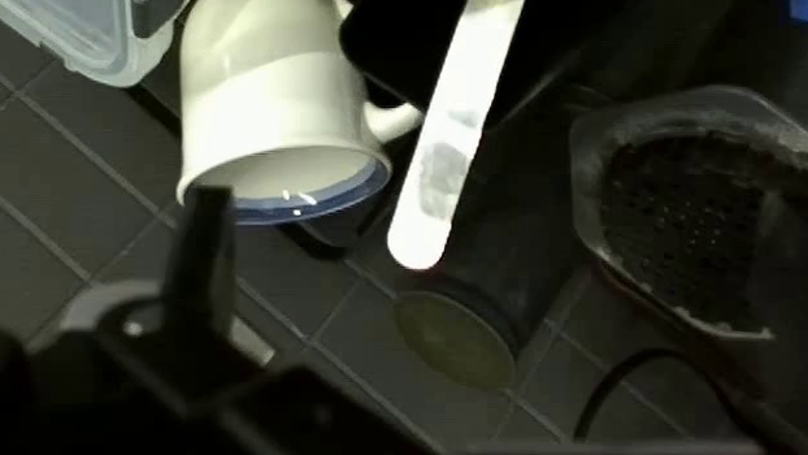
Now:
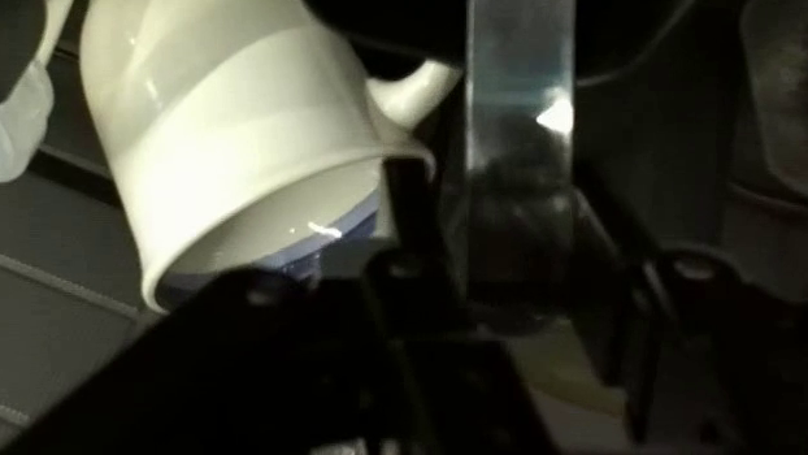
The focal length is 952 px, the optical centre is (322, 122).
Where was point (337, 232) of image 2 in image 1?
[312, 199]
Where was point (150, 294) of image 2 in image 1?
[180, 193]
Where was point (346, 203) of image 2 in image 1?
[322, 181]
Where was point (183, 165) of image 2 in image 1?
[233, 113]
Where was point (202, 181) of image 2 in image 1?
[241, 126]
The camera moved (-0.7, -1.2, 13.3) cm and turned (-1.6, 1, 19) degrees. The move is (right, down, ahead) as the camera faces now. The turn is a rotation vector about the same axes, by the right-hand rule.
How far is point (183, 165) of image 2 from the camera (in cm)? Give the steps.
Match in image 1: (233, 113)
Lens distortion: small
With the camera's turn undone = (233, 113) rotated by (1.6, -1, -19) degrees = (214, 119)
Shift in y = 119 - 165 = -46 px
Pixels from centre = 119 - 122 = -3 px
Depth = (focal length · move down - pixels from centre · move ahead) / shift = (952 · (-1.2) - (-3) · 13.3) / (-46) = (-1142.4 - (-39.9)) / (-46) = -1102.5 / (-46) = 24.0 cm
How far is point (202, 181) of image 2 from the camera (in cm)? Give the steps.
Match in image 1: (241, 126)
Lens distortion: small
With the camera's turn undone = (241, 126) rotated by (1.6, -1, -19) degrees = (226, 129)
Shift in y = 129 - 181 = -52 px
Pixels from centre = 129 - 122 = 7 px
Depth = (focal length · move down - pixels from centre · move ahead) / shift = (952 · (-1.2) - 7 · 13.3) / (-52) = (-1142.4 - 93.1) / (-52) = -1235.5 / (-52) = 23.8 cm
